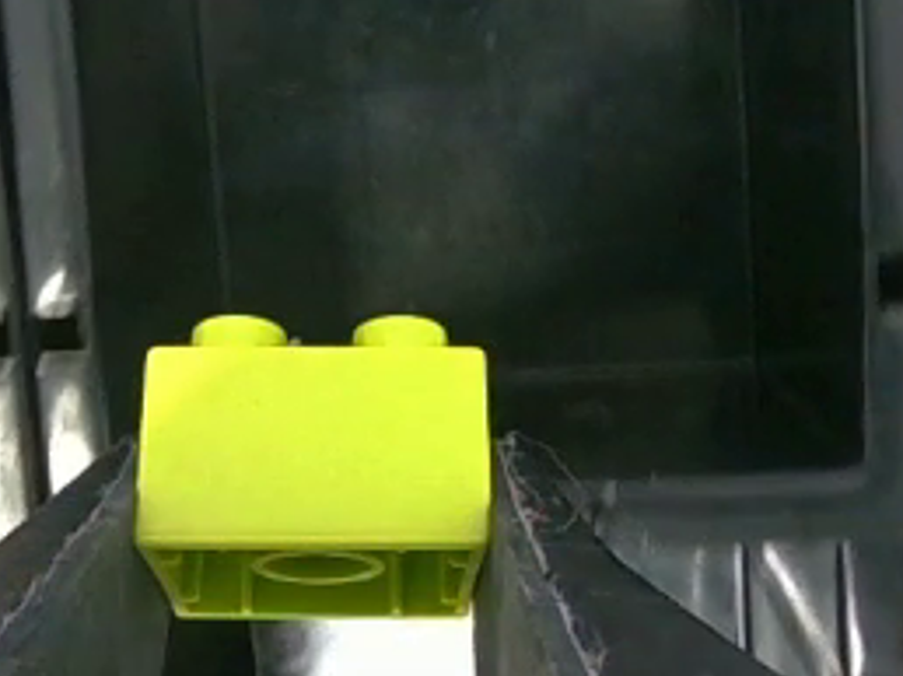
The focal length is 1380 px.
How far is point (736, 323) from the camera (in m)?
0.250
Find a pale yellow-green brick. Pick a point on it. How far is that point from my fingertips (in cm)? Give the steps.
Where the fingertips would meet: pixel (321, 476), depth: about 14.9 cm
Pale yellow-green brick: pixel (313, 467), depth: about 11.8 cm
Ahead = object depth - fingertip depth = 11.8 - 14.9 = -3.1 cm
Right of the fingertips: about 0.0 cm
Down from the fingertips: about -0.5 cm
Total distance = sqrt(ahead^2 + right^2 + down^2) = sqrt((-3.1)^2 + 0.0^2 + (-0.5)^2) = 3.1 cm
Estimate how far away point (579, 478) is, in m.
0.185
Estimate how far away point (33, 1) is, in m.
0.178
